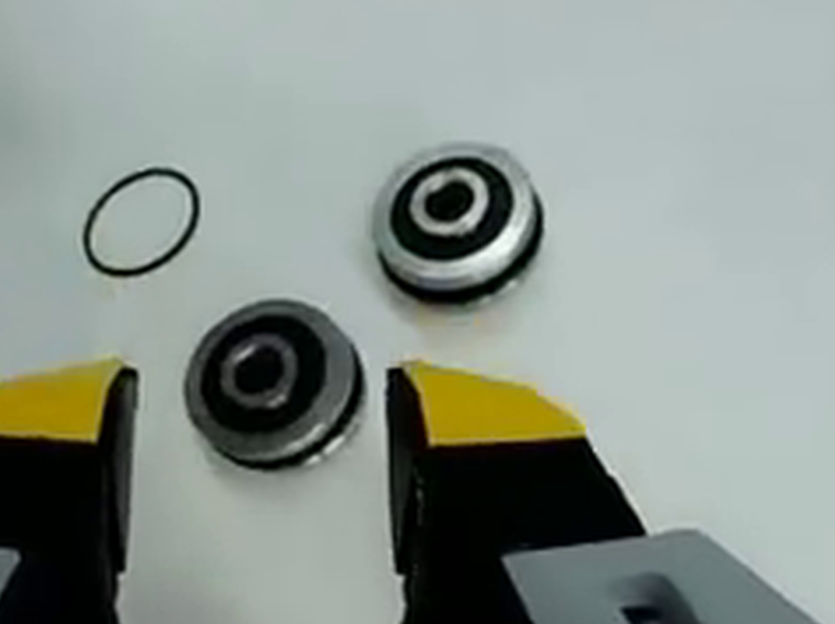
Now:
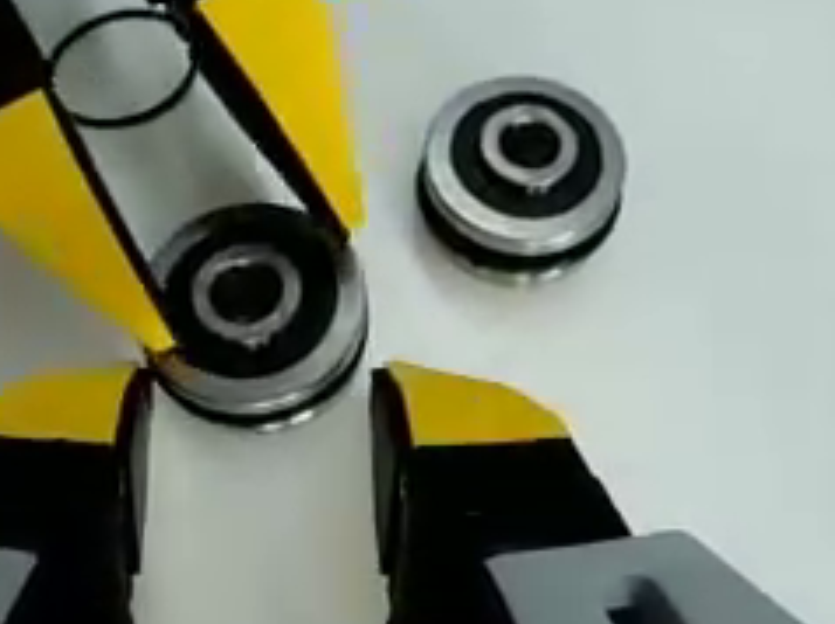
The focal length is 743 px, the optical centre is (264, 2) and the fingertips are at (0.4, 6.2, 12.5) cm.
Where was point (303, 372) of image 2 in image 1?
[310, 421]
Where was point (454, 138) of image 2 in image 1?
[392, 212]
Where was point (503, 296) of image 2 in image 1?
[472, 319]
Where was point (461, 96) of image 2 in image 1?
[395, 175]
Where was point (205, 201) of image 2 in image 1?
[218, 311]
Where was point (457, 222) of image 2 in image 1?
[410, 277]
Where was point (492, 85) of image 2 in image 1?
[417, 160]
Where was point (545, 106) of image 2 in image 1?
[459, 167]
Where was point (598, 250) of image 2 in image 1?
[537, 258]
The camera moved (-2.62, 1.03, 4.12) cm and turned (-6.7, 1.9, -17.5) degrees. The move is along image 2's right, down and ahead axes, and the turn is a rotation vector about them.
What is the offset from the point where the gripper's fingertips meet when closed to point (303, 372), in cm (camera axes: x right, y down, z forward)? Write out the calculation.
Same point in image 1: (310, 421)
Lens distortion: too large to triangulate
Depth ≈ 11.3 cm
Right of the camera ≈ 0.7 cm
Down from the camera ≈ 6.2 cm
Offset = (right, down, depth) - fingertips = (0.7, 6.2, 11.3) - (0.4, 6.2, 12.5) = (0.3, 0.0, -1.2) cm
Would the fingertips close on that exact spot? yes
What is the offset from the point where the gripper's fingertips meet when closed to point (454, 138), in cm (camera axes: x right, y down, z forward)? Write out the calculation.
Same point in image 1: (392, 212)
Lens distortion: small
Without the rotation = (392, 212) rotated by (6.7, -1.9, 17.5) degrees = (310, 145)
Disparity in x = 310 - 454 = -144 px
Pixels from centre = 310 - 264 = 46 px
Depth = (focal length × move right - pixels from centre × move ahead) / disparity = (743 × (-2.62) - 46 × 4.12) / (-144) = (-1946.66 - 189.52) / (-144) = -2136.18 / (-144) = 14.8 cm
Right of the camera = (x - centre x) × depth / focal length = (454 - 264) × 14.8 / 743 = 3.8 cm
Down from the camera = (y - centre y) × depth / focal length = (138 - 2) × 14.8 / 743 = 2.7 cm
Offset = (right, down, depth) - fingertips = (3.8, 2.7, 14.8) - (0.4, 6.2, 12.5) = (3.4, -3.5, 2.3) cm
Would the fingertips close on that exact spot? no
